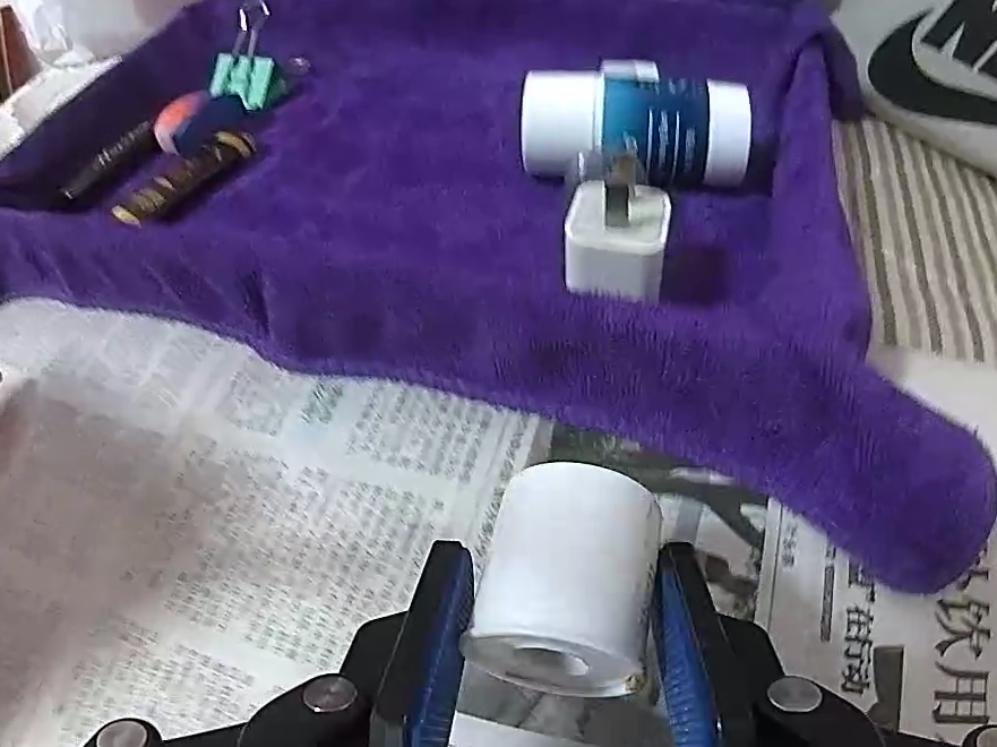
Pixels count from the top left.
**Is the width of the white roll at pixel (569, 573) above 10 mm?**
yes

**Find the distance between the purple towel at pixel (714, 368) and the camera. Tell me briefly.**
Estimated at 148 mm.

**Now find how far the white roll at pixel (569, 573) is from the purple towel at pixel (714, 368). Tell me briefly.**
Around 63 mm.

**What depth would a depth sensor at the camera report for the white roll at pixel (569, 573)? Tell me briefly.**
About 104 mm from the camera.

